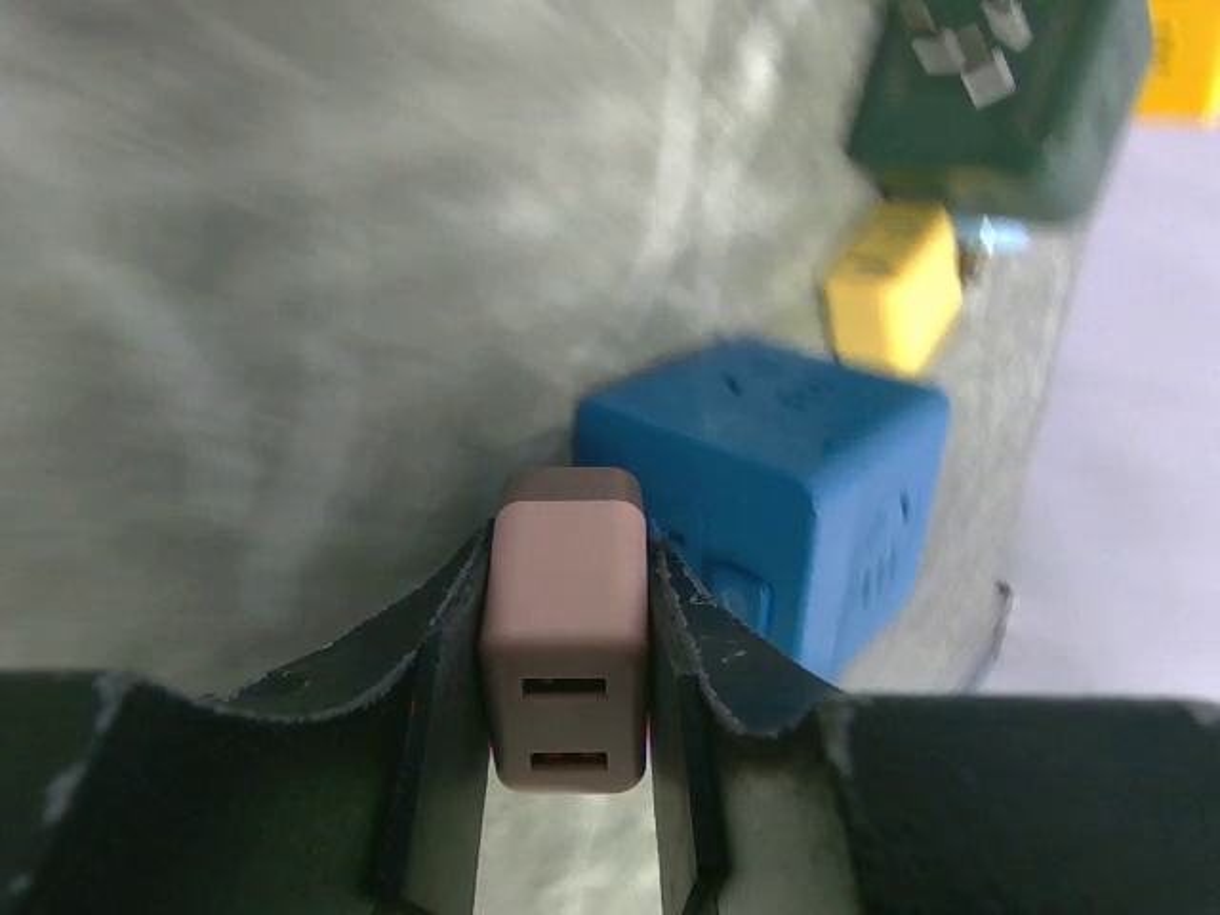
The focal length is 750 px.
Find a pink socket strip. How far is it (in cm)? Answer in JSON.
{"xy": [565, 614], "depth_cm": 11.0}
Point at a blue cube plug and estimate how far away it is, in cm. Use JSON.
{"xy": [786, 467], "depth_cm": 13.1}
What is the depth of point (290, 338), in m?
0.11
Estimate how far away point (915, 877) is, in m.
0.03
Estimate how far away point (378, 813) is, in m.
0.07
